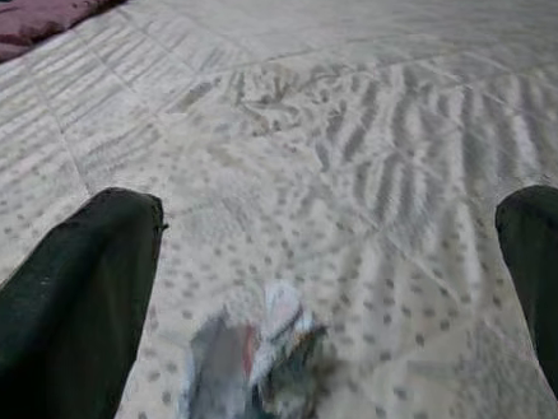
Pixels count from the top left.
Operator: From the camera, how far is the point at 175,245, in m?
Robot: Estimated at 0.408 m.
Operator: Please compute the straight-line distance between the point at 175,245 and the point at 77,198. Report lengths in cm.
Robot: I get 11.7 cm.
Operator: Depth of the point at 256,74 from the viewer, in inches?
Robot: It's 26.8 in away.
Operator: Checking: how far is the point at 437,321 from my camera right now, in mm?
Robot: It's roughly 343 mm from the lens.
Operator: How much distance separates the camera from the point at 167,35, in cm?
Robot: The depth is 80.9 cm.
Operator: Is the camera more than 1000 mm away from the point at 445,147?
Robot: no
